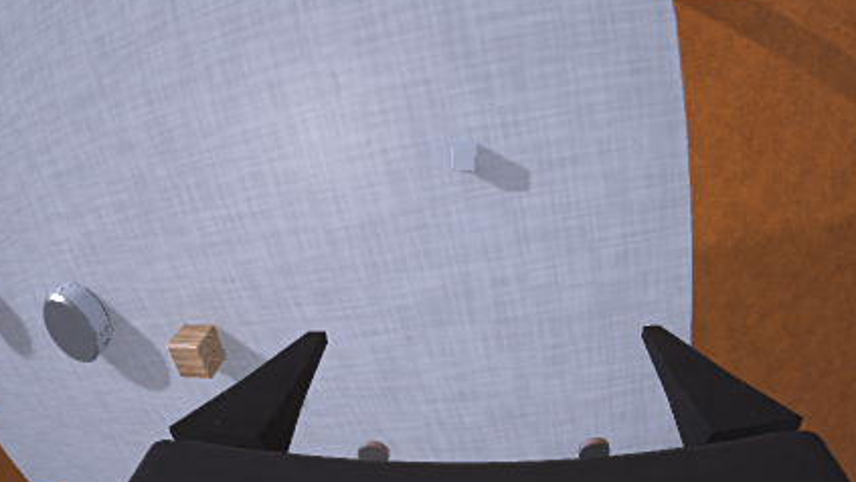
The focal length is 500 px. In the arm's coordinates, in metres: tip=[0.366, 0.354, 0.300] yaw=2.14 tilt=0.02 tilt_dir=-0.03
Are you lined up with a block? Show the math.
Block: at (197, 351)
Going straight down, the gripper lands at: (487, 127)
Error right in the picture ~ -0.259 m
Error up in the picture ~ -0.176 m
Picture right, in the arm's axes = (cos(yaw), sin(yaw)) = (cos(2.14), sin(2.14)) = (-0.539, 0.842)
Picture up, in the arm's axes = (-sin(yaw), cos(yaw)) = (-0.842, -0.539)
Move = error right * picture right + error up * picture up = -0.259 * (-0.539, 0.842) + (-0.176) * (-0.842, -0.539) = (0.288, -0.123) m
New position = tip + move = (0.366, 0.354) + (0.288, -0.123) = (0.654, 0.231) m
Distance to move = sqrt(0.288**2 + (-0.123)**2) = 0.313 m
Lined up (within 0.02 m)? 0.313 >= 0.02, so no
